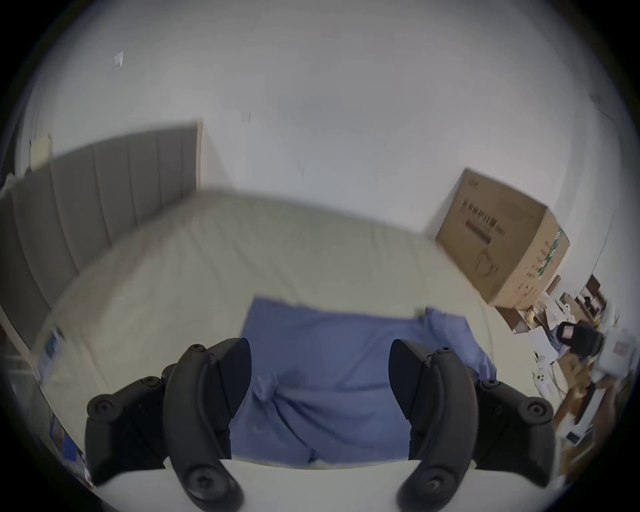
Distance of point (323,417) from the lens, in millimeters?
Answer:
Approx. 231 millimeters.
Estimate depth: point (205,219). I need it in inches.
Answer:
Approx. 25.3 inches.
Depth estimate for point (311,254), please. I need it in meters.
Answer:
Approx. 0.603 meters.
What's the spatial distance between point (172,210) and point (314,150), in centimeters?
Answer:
Approx. 73.4 centimeters.
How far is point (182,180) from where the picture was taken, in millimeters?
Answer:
Approx. 739 millimeters.
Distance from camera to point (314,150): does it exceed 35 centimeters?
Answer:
Yes.
